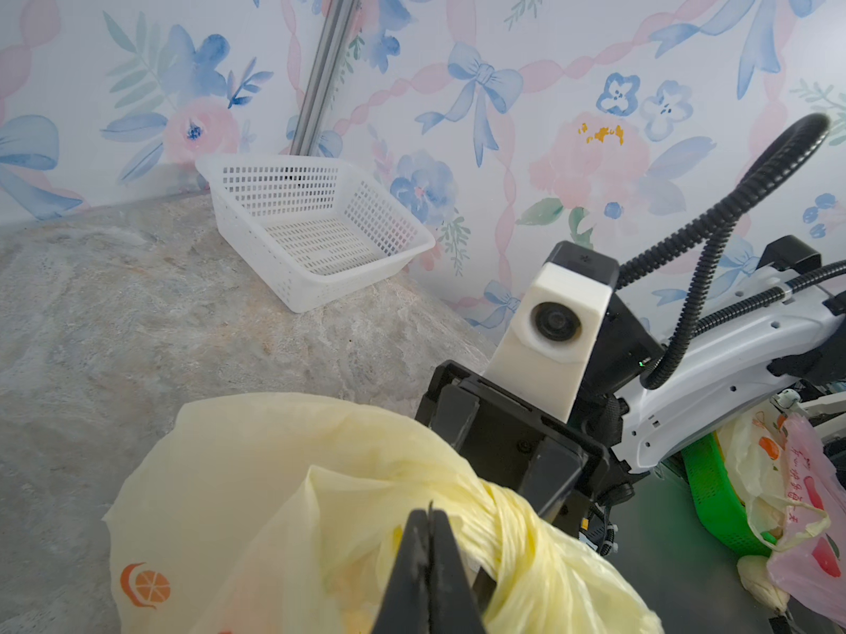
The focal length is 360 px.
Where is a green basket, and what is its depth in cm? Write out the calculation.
Pixel: (709, 495)
Endpoints: (697, 514), (737, 495)
Size in the image = √((737 − 697)² + (514 − 495)²) = 44 px
Physical size ≈ 9.0 cm
Depth = focal length × physical size / size in the image = 360 × 9.0 / 44 = 73.6 cm
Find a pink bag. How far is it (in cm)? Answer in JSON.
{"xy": [818, 525], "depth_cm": 54.4}
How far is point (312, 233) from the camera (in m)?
0.69
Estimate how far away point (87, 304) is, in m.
0.39
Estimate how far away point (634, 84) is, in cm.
56.5
